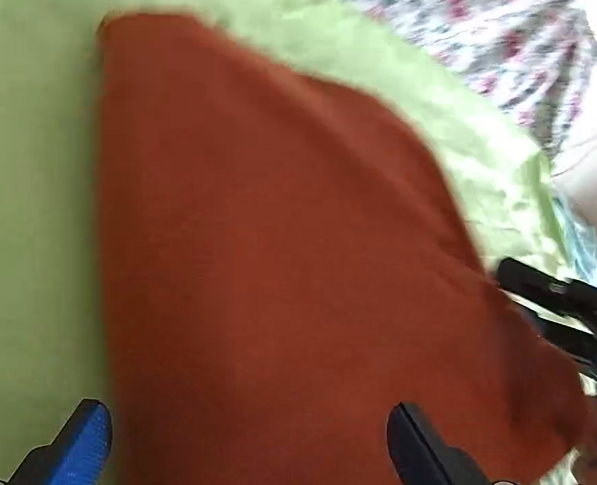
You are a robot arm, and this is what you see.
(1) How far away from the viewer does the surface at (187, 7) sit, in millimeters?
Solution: 283mm
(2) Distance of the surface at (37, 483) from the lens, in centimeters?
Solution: 6cm
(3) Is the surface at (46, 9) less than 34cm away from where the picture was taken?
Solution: yes
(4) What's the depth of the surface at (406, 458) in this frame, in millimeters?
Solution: 93mm
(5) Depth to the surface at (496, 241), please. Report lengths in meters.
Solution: 0.43m
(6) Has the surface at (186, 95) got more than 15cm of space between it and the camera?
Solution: yes
